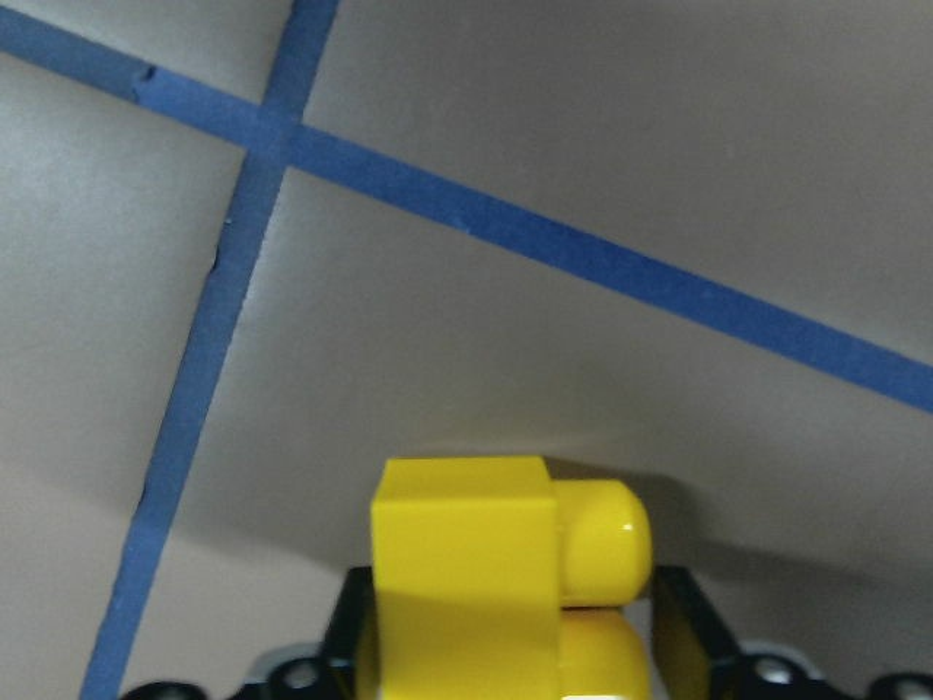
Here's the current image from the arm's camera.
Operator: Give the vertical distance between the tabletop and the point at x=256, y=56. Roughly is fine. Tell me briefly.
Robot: Its height is 0 millimeters.
